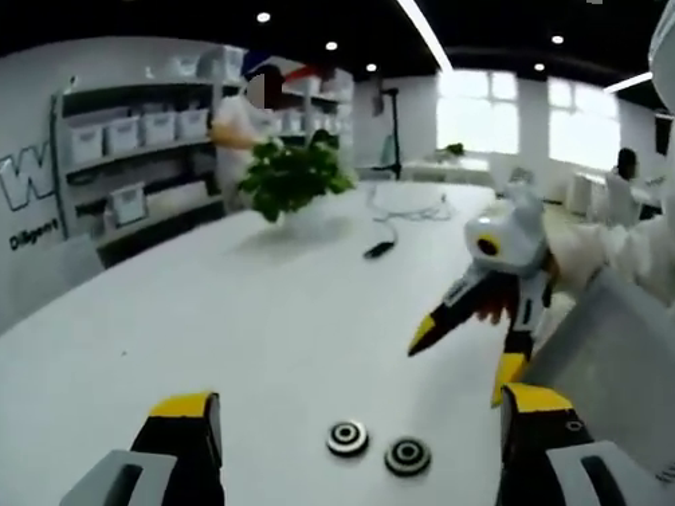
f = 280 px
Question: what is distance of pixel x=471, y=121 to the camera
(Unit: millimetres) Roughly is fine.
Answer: 4310

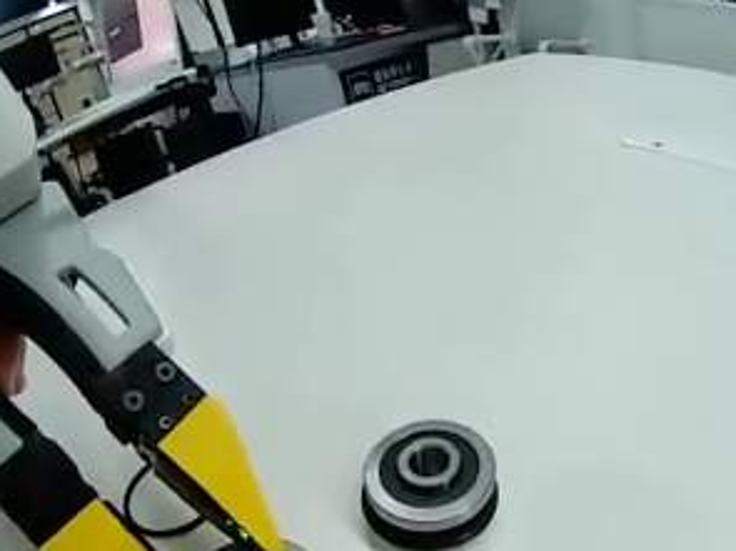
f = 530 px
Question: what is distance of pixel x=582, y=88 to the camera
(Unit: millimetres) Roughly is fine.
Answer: 694

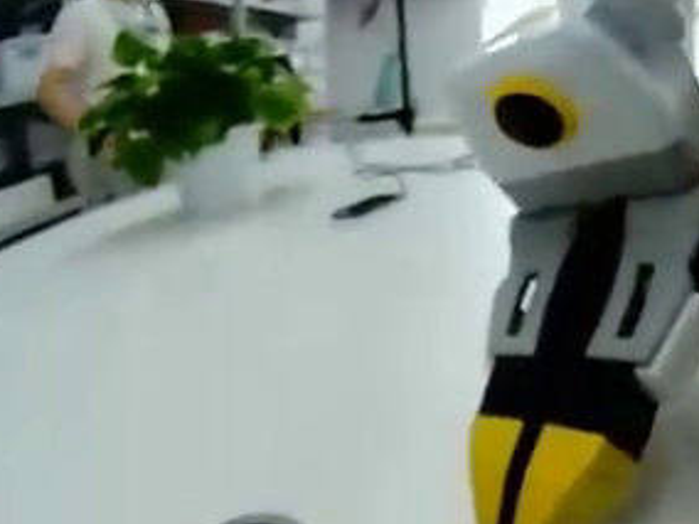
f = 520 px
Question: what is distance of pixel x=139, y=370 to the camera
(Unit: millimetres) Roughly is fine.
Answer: 307

